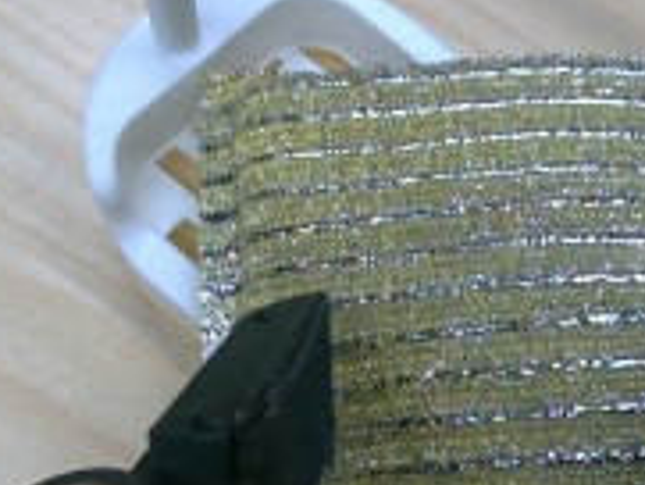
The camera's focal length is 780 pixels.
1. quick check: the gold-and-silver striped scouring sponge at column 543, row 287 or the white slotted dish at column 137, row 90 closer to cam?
The closer one is the gold-and-silver striped scouring sponge.
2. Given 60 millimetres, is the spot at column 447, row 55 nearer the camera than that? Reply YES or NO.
NO
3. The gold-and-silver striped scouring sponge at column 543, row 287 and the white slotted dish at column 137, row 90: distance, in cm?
My estimate is 7.4 centimetres.
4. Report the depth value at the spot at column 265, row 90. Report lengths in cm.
Its depth is about 11.9 centimetres.
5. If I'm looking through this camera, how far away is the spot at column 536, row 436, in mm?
95 millimetres, roughly.
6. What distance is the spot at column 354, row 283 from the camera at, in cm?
The camera is 10.2 centimetres from the spot at column 354, row 283.
